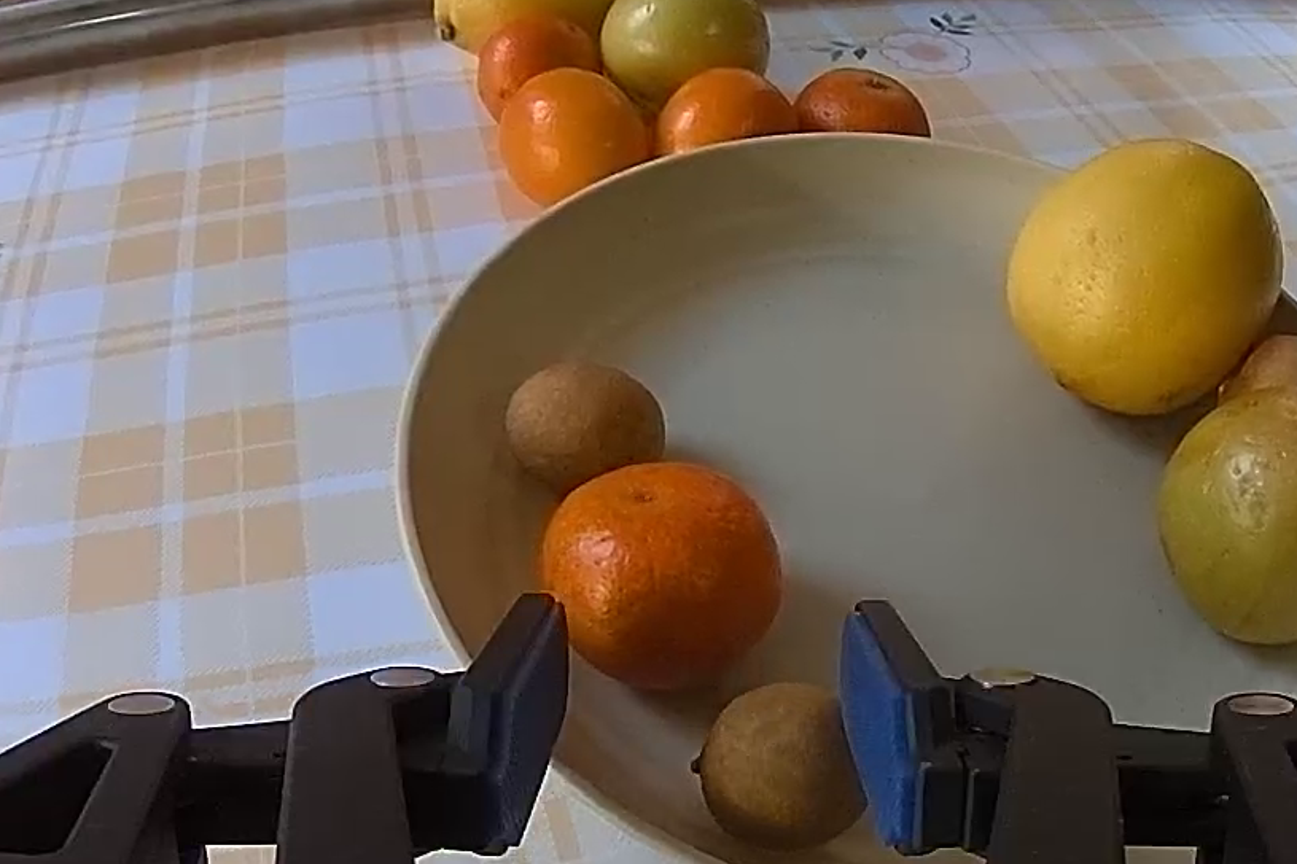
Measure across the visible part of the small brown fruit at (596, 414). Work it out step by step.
Real size ~ 2.8 cm
Edge pixels: (509, 448), (651, 394)
Size in the image = sqrt((651 - 509)**2 + (448 - 394)**2) = 152 px
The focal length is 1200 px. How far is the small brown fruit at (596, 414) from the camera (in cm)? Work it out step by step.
Distance from the camera = focal length * real size / size in the image = 1200 * 2.8 / 152 = 22.1 cm
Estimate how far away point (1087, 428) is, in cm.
24.6
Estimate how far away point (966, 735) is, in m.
0.105
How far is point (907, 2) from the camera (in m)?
0.416
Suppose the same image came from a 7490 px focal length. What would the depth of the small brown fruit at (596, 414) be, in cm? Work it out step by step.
Distance from the camera = focal length * real size / size in the image = 7490 * 2.8 / 152 = 138.0 cm
